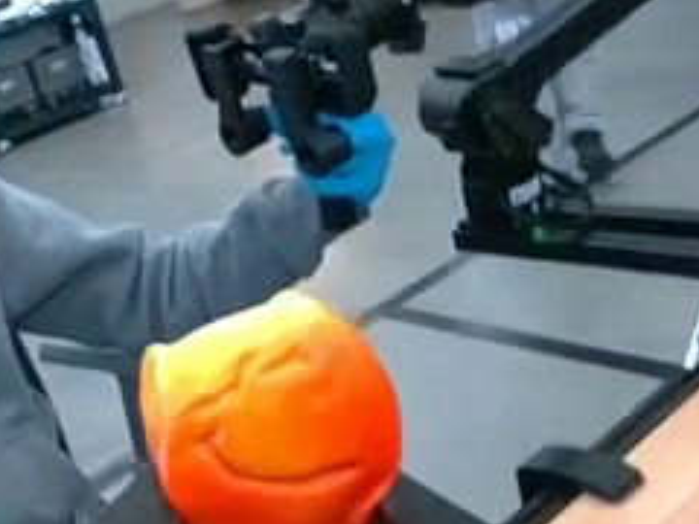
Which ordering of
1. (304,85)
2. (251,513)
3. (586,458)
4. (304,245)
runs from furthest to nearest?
(304,245) > (304,85) > (586,458) > (251,513)

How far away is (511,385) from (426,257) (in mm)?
936

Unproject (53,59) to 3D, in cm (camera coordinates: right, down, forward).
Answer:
(-158.3, -108.8, 495.0)

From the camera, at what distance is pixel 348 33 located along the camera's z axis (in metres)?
0.61

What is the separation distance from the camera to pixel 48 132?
509.3 cm

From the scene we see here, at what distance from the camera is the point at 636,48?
4396 millimetres

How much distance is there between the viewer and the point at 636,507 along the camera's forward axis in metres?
0.50

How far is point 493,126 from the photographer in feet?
2.58

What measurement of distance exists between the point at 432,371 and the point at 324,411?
2438mm

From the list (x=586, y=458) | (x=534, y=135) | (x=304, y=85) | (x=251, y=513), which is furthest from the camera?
(x=534, y=135)

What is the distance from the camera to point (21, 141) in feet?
16.07

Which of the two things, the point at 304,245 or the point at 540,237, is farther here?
the point at 540,237

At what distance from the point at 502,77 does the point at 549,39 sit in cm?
4.1

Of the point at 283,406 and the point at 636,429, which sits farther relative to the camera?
the point at 636,429

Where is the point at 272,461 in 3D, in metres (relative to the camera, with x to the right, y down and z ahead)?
(-0.008, 0.020, 0.092)

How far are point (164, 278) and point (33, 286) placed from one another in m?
0.11

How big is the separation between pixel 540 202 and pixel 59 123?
463.6 cm

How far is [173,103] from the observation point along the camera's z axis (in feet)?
17.23

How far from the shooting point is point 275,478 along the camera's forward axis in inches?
3.60

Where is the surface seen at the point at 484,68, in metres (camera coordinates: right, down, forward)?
(0.100, -0.150, 0.784)

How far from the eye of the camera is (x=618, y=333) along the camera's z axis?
246.3cm

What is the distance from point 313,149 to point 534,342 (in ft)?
6.46

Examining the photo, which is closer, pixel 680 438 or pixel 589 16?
pixel 680 438
